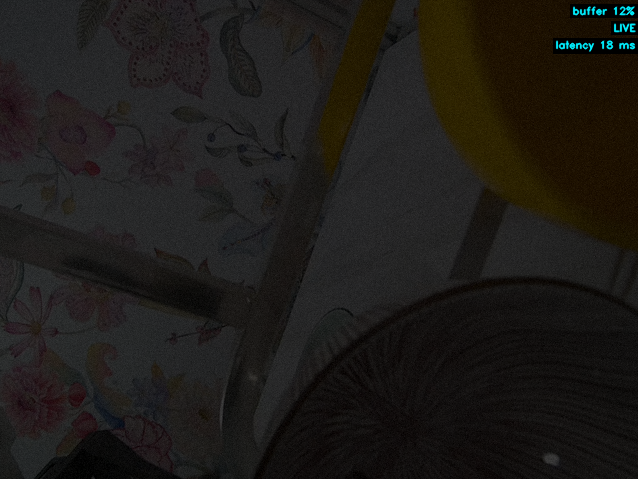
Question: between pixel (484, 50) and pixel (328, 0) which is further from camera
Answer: Pixel (328, 0)

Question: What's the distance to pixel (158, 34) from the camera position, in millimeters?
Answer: About 563 millimetres

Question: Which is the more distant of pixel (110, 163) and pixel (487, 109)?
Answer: Pixel (110, 163)

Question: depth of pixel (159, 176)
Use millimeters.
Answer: About 591 millimetres

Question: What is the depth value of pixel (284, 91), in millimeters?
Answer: About 626 millimetres

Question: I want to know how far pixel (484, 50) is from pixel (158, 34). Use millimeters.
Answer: About 595 millimetres

